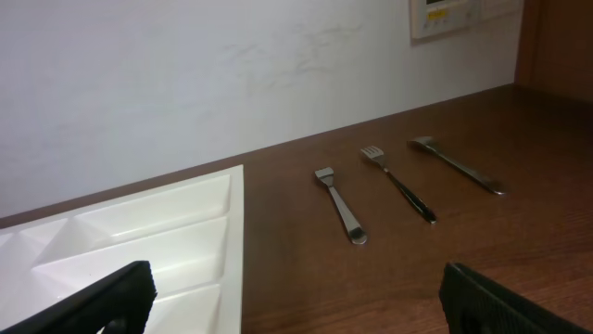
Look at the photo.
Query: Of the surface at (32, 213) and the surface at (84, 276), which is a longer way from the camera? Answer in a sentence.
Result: The surface at (32, 213) lies farther out.
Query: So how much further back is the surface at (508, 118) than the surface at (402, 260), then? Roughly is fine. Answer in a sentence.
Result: The surface at (508, 118) is 21 centimeters farther back.
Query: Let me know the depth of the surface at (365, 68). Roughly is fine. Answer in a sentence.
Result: Its depth is about 60 centimeters.
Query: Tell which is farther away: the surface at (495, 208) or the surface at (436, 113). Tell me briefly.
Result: The surface at (436, 113), by depth.
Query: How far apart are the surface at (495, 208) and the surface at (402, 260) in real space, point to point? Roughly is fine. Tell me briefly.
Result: 13 centimeters or so.
